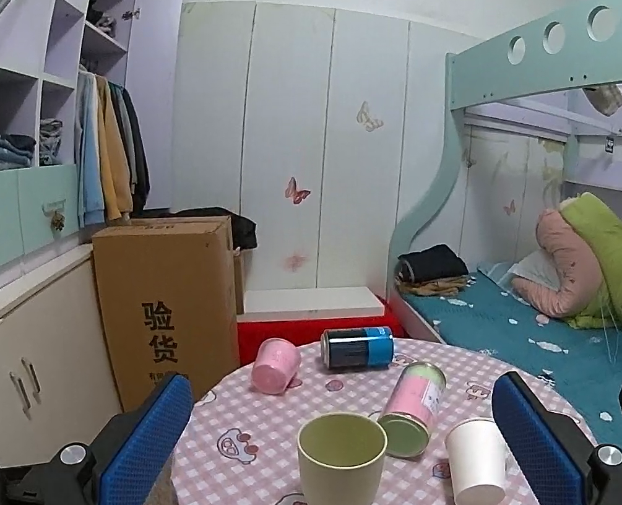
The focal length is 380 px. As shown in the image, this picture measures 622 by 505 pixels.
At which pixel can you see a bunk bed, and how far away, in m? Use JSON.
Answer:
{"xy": [589, 327], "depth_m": 1.300}

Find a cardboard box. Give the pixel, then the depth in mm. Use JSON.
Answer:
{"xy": [165, 302], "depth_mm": 1142}

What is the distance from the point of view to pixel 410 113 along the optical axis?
1815 millimetres

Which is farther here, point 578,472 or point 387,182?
point 387,182

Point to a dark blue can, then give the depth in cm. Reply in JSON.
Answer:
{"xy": [357, 347], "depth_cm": 58.4}

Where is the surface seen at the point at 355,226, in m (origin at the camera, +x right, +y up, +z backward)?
(0.225, 0.131, -1.921)

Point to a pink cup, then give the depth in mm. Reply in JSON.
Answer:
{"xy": [275, 366], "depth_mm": 525}

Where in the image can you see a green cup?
(340, 468)

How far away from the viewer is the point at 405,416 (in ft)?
1.267

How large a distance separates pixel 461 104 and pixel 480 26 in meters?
0.630

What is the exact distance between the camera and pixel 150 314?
1.147 meters

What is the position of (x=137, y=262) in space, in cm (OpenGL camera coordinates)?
(-54.2, -2.5, -109.8)

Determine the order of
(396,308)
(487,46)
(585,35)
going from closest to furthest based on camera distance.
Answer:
(585,35), (487,46), (396,308)

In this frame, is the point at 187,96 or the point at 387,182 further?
the point at 387,182

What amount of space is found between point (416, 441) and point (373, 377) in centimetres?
19.8

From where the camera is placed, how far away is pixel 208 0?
156.1 cm

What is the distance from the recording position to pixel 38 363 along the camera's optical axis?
0.741m

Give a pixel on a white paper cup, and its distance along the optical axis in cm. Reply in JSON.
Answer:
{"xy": [476, 463], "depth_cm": 31.0}

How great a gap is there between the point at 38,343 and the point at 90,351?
0.995ft

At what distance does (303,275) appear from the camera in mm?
1941

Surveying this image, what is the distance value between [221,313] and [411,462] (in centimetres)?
89.9

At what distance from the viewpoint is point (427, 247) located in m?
1.978

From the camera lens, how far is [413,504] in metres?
0.322
